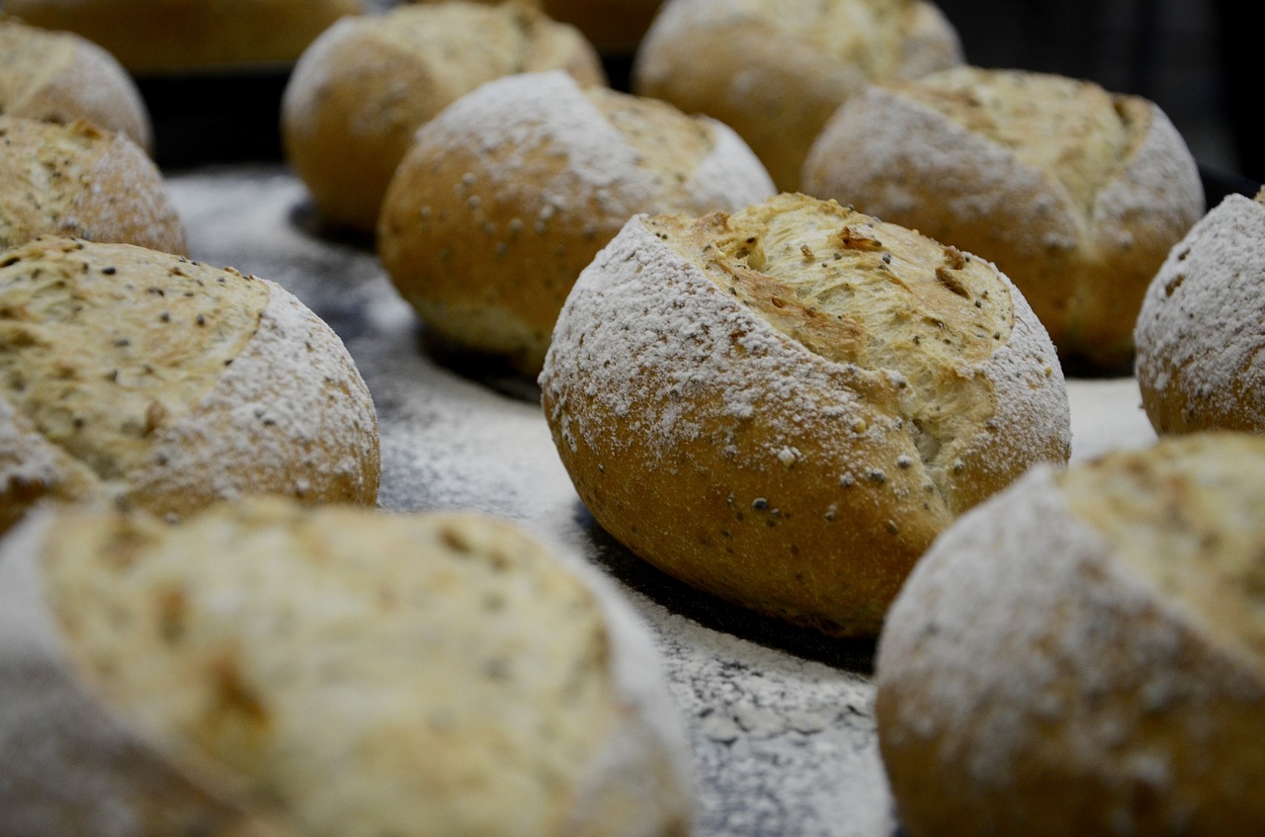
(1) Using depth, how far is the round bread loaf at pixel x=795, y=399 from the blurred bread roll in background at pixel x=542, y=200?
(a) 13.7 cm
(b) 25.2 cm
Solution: (a) 13.7 cm
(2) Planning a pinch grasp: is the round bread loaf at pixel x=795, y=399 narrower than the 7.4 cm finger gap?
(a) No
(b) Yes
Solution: (a) No
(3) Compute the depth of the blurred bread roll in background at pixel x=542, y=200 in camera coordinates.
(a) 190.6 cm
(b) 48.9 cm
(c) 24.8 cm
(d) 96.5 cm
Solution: (b) 48.9 cm
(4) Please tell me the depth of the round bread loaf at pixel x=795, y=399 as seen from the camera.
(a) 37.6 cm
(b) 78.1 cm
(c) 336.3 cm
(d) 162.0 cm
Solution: (a) 37.6 cm
